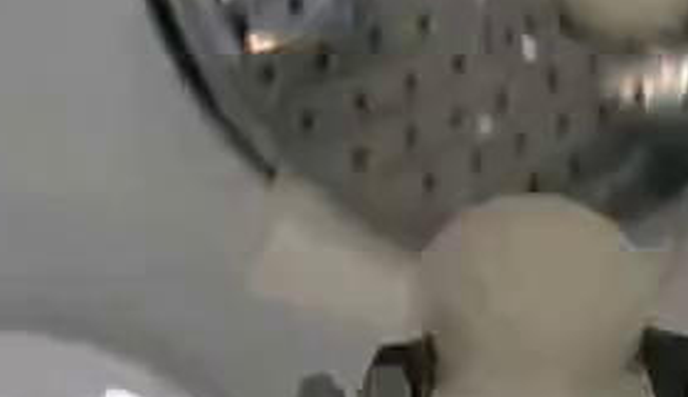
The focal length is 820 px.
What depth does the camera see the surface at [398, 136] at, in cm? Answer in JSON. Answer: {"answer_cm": 36.5}
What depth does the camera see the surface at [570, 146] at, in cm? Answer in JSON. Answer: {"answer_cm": 38.6}
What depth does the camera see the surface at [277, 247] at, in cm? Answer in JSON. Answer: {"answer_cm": 35.2}
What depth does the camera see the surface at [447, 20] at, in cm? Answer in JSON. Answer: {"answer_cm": 36.4}
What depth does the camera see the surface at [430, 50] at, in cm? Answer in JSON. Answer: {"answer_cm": 36.4}
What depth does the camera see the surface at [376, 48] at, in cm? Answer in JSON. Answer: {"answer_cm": 35.7}
